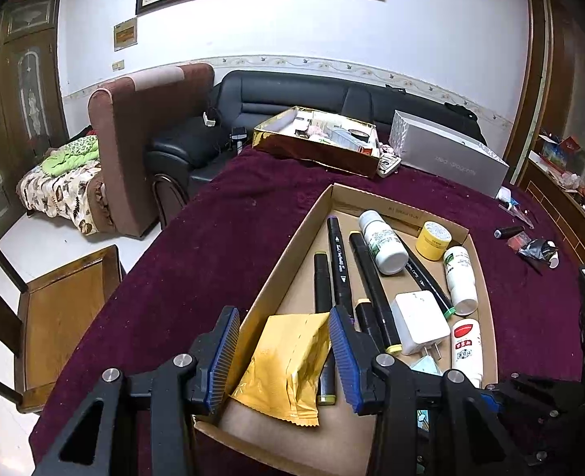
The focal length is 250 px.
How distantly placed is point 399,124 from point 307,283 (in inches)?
18.59

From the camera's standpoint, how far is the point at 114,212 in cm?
113.2

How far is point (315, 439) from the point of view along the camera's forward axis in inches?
4.86

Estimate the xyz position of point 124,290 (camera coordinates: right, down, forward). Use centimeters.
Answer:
(-15.6, 4.8, 19.0)

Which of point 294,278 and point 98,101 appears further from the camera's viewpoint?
point 98,101

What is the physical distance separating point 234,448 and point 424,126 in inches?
29.03

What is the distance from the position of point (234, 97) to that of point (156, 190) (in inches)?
29.34

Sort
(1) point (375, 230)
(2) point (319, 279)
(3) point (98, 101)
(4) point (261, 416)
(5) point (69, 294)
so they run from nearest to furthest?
(4) point (261, 416) → (2) point (319, 279) → (1) point (375, 230) → (5) point (69, 294) → (3) point (98, 101)

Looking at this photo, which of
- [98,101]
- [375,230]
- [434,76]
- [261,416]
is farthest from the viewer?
[434,76]

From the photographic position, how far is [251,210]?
309mm

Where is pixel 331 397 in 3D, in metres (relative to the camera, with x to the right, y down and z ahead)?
(0.027, 0.105, 0.139)

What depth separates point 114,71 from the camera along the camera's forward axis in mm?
1439

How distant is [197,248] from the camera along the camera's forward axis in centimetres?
24.3

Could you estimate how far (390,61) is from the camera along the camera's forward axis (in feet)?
4.143

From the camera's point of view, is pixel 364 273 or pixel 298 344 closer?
pixel 298 344

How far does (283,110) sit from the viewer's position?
4.473ft

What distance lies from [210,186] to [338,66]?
154.1 cm

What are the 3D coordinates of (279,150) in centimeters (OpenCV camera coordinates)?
(-2.3, -15.6, 42.5)

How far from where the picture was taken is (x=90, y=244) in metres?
1.192

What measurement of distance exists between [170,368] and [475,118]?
195.5 cm

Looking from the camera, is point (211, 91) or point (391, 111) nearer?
point (391, 111)

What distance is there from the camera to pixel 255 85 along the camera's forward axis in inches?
52.23

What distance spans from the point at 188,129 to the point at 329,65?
3.290 feet
